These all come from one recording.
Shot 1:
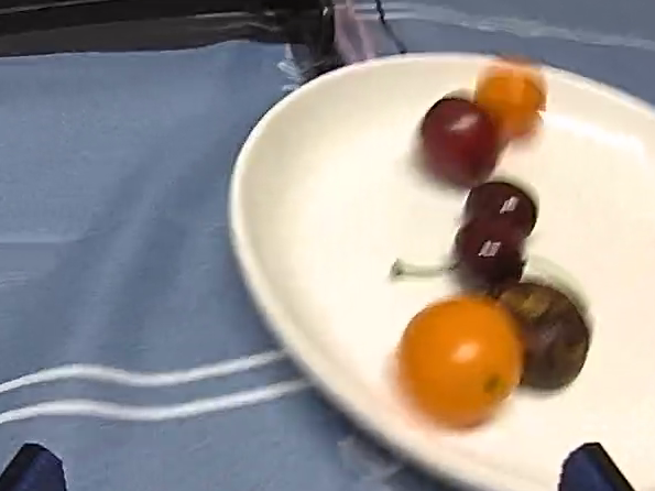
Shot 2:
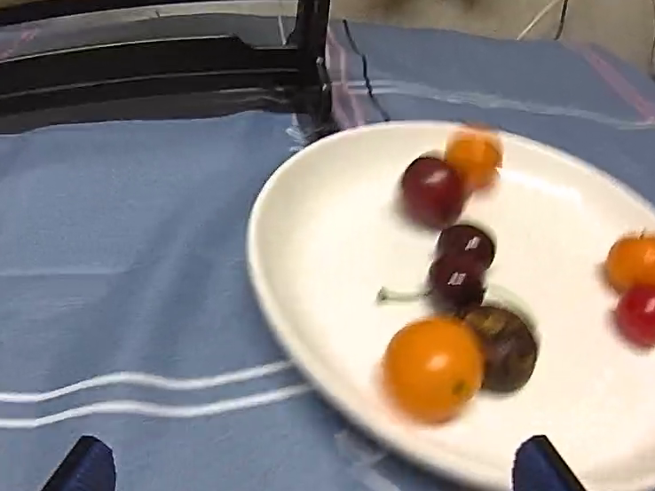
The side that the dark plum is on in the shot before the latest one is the right.
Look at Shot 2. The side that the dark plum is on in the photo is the right.
